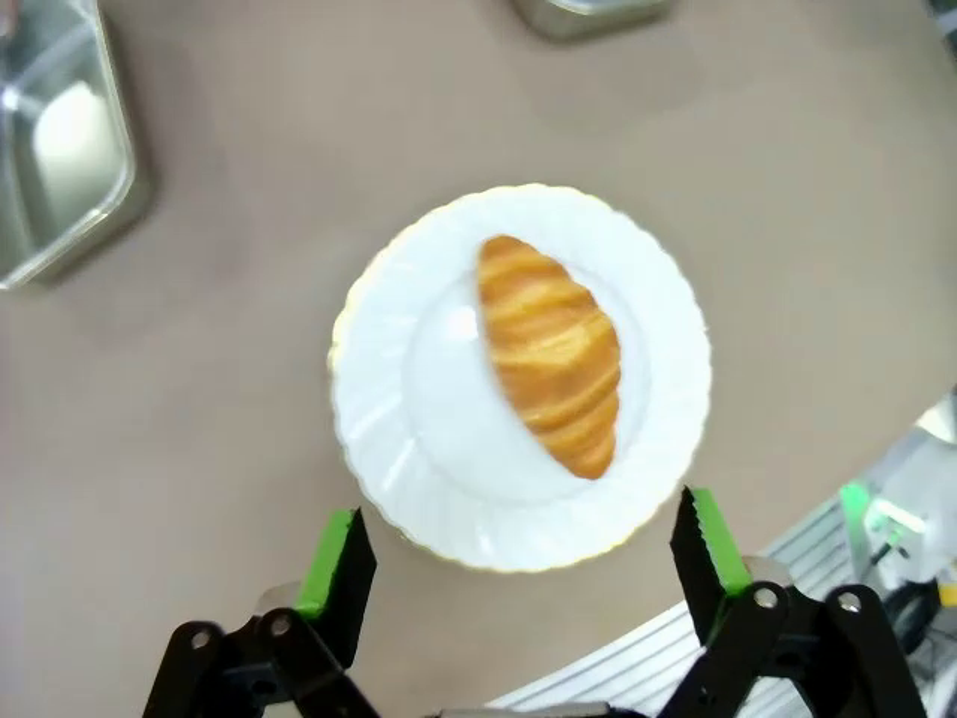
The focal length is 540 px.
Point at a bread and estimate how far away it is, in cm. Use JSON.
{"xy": [554, 340], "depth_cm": 27.2}
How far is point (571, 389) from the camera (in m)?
0.276
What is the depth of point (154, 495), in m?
0.295
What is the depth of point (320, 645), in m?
0.096
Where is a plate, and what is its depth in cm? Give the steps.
Pixel: (450, 464)
Endpoints: (384, 516), (657, 243)
Span in the image = √((657 − 384)² + (516 − 243)²) = 386 px
Actual span ≈ 22.8 cm
Distance from the camera = focal length × actual span ÷ span in the image = 540 × 22.8 ÷ 386 = 31.9 cm
